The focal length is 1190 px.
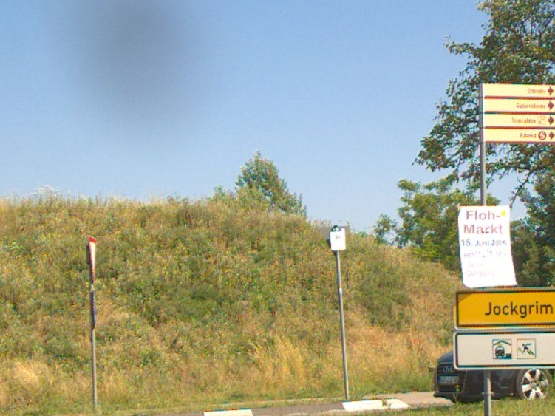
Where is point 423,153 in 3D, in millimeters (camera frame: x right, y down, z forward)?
(1551, -557, 12675)

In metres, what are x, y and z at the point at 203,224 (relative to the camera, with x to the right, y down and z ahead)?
(-1.89, 0.41, 30.89)

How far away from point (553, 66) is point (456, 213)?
38019mm

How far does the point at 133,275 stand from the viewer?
93.2 feet

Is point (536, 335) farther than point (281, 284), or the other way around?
point (281, 284)

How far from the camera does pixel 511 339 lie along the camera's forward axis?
40.9ft

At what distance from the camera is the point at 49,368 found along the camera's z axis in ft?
82.2

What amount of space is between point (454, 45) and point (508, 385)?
16.8 ft

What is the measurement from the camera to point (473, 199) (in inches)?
2161

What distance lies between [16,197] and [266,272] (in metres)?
7.26

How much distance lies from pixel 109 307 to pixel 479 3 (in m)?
15.2

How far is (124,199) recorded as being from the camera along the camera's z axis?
103 feet

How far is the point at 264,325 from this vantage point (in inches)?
1086

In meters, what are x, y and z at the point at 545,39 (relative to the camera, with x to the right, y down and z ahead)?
(3.23, -1.94, 14.38)

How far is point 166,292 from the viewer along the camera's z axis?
2827 cm

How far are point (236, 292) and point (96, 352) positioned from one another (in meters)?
4.17

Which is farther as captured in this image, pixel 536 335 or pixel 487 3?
pixel 487 3

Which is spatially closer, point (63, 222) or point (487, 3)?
point (487, 3)

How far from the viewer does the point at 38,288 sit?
2814cm

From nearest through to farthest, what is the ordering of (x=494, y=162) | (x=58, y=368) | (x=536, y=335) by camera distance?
(x=536, y=335), (x=494, y=162), (x=58, y=368)

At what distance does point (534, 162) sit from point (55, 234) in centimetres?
1751

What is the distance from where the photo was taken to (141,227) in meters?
30.4

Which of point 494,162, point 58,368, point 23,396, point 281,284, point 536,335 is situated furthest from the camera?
point 281,284
